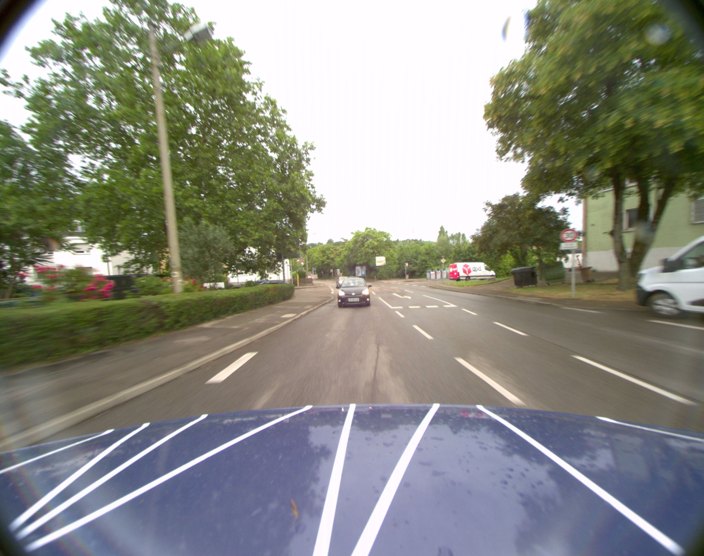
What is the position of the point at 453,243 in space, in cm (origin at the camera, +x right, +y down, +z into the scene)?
(2148, -793, 5313)

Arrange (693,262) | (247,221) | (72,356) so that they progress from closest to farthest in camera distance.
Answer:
(72,356) < (693,262) < (247,221)

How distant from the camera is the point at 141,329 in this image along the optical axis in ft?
21.4

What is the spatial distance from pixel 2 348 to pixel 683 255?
14.6 m

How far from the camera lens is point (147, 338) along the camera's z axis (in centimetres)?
655

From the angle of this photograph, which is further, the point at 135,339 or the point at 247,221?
the point at 247,221

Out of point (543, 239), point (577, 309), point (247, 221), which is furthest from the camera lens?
point (543, 239)

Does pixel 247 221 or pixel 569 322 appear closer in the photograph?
pixel 569 322

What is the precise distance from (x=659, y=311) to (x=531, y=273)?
9.74m

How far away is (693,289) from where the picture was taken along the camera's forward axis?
6149mm

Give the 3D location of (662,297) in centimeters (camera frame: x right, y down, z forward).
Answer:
(876, 48, 701)

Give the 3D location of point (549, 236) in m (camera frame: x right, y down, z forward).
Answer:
(10.82, -2.42, 13.65)

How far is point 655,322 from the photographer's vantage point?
6.80 meters

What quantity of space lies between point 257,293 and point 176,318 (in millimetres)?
4522

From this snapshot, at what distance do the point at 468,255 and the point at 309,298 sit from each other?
3843 cm

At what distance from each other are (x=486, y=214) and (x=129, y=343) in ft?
58.8

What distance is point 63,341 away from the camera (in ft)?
16.4

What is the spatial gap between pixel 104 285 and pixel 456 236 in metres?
56.2

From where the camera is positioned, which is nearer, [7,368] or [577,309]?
[7,368]

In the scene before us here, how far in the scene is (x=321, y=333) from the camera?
751 centimetres

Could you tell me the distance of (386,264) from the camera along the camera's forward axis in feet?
164

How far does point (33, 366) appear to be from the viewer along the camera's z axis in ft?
14.9

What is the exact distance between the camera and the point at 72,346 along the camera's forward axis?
16.2 ft
